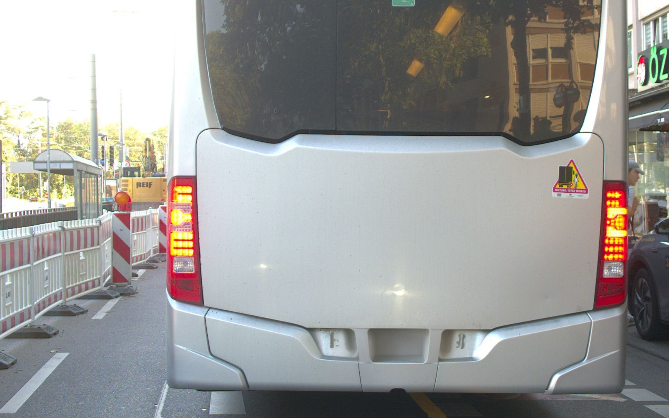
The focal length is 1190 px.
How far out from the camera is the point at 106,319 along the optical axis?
549 inches

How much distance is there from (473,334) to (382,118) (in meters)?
1.22

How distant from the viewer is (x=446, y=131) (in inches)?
248

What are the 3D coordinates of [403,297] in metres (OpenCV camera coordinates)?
(0.37, 0.49, 6.25)

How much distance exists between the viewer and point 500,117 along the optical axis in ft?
20.6

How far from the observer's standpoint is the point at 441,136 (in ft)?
20.6

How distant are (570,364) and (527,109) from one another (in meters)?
1.36

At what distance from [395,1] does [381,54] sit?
0.28 metres

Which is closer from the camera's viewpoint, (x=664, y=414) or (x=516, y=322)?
(x=516, y=322)

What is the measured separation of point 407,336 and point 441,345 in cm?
18

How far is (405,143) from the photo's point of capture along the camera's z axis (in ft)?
20.7

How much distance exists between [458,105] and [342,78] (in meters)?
0.62

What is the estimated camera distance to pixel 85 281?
1505 centimetres

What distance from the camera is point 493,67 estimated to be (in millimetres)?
6272

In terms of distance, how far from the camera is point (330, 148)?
6.25m

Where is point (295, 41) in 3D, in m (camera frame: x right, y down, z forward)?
(-0.19, -0.85, 6.26)

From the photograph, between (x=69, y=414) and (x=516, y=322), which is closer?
(x=516, y=322)

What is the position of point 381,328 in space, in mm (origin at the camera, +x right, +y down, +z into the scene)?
(258, 646, 6281)

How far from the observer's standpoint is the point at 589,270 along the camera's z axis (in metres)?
6.30

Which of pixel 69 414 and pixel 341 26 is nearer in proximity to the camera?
pixel 341 26

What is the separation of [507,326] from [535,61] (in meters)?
1.40
